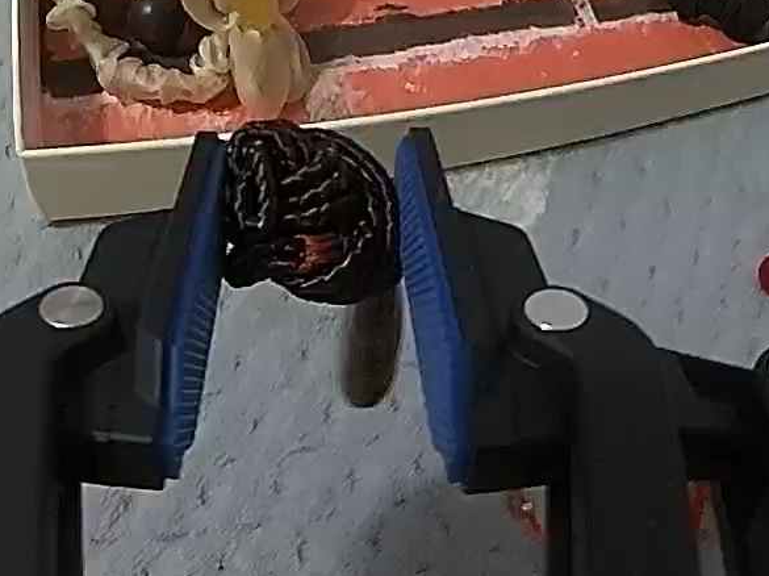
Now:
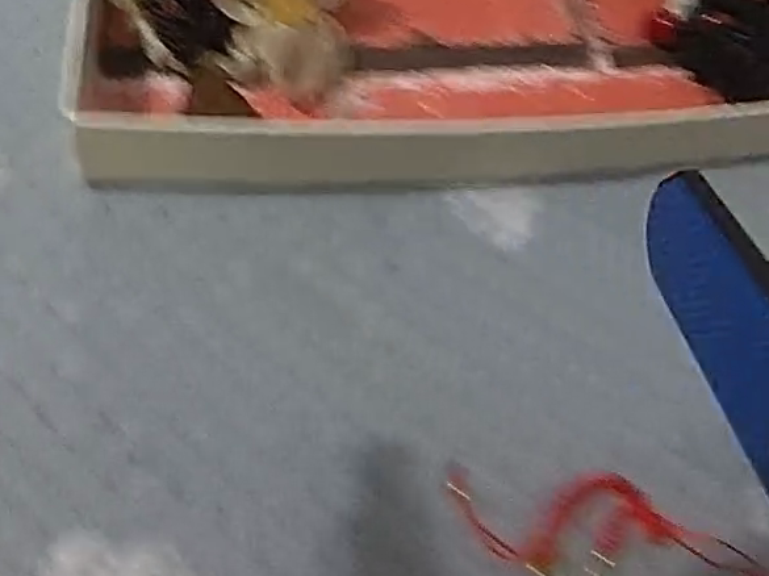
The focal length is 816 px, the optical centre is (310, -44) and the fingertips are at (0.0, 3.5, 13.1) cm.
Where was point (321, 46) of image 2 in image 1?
[288, 35]
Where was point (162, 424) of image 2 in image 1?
[185, 491]
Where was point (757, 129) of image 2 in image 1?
[759, 68]
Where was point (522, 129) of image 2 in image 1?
[517, 99]
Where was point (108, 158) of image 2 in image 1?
[69, 194]
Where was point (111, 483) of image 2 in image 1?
[141, 568]
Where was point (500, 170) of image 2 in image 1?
[502, 147]
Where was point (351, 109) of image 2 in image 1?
[334, 102]
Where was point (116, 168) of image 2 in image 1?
[80, 206]
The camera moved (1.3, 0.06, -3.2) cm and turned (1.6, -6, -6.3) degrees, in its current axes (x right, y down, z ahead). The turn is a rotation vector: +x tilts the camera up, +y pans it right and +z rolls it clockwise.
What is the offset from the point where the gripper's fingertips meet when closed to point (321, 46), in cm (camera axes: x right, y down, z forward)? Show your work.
Same point in image 1: (288, 35)
Lens distortion: small
Corrected for the turn = (288, 35) rotated by (-1.6, 6, 6.3) degrees = (364, 60)
Disparity in x = 364 - 321 = 43 px
Pixels from centre = 364 - 310 = 54 px
Depth = (focal length × move right - pixels from centre × move ahead) / disparity = (816 × 1.3 - 54 × (-3.2)) / 43 = (1060.8 - (-172.8)) / 43 = 1233.6 / 43 = 28.7 cm
Right of the camera = (x - centre x) × depth / focal length = (321 - 310) × 28.7 / 816 = 0.4 cm
Down from the camera = (y - centre y) × depth / focal length = (46 - (-44)) × 28.7 / 816 = 3.2 cm
From the fingertips = (right, down, depth) - fingertips = (0.4, 3.2, 28.7) - (0.0, 3.5, 13.1) = (0.4, -0.3, 15.6) cm
Between the fingers? no
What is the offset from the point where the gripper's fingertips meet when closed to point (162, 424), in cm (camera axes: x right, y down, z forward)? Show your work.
Same point in image 1: (185, 491)
Lens distortion: too large to triangulate
Depth ≈ 19.6 cm
Right of the camera ≈ -4.1 cm
Down from the camera ≈ 12.9 cm
From the fingertips = (right, down, depth) - fingertips = (-4.1, 12.9, 19.6) - (0.0, 3.5, 13.1) = (-4.1, 9.4, 6.5) cm
Between the fingers? no
